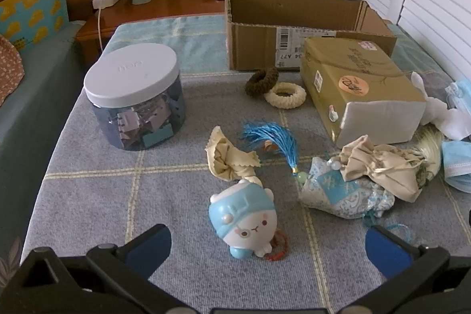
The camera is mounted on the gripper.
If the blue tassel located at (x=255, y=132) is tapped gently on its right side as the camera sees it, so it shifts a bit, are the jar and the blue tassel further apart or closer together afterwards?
closer together
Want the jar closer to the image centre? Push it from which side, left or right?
left
